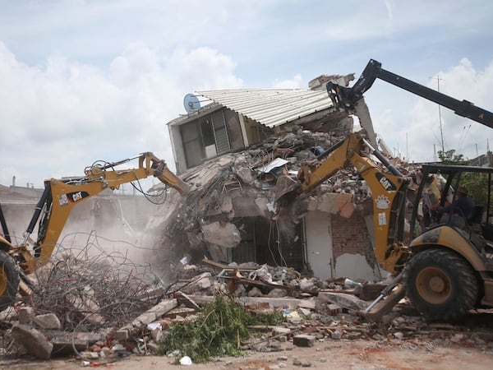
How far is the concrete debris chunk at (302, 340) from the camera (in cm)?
722.7
